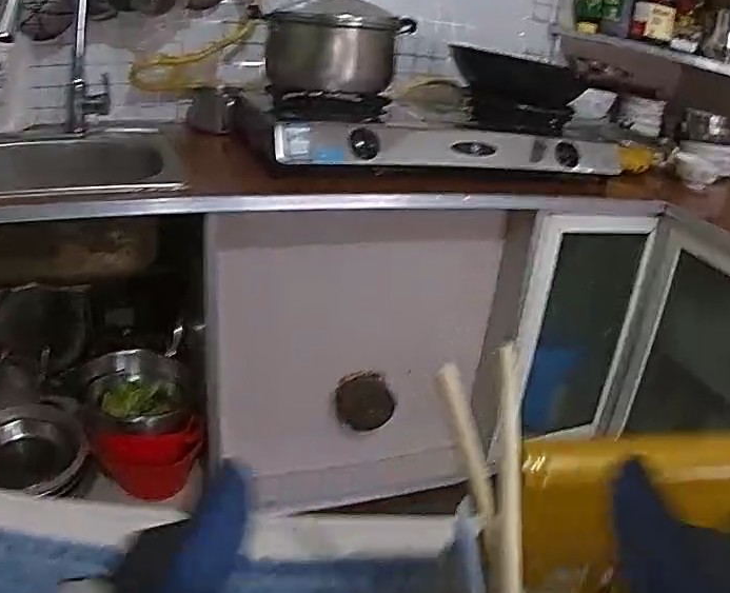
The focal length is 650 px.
Relative to the camera, the point at (43, 318) sits at a depth of 1296mm.
From where the picture was taken, the point at (474, 524) is about 191mm away.
The camera sees the point at (66, 192) at a depth of 870mm.
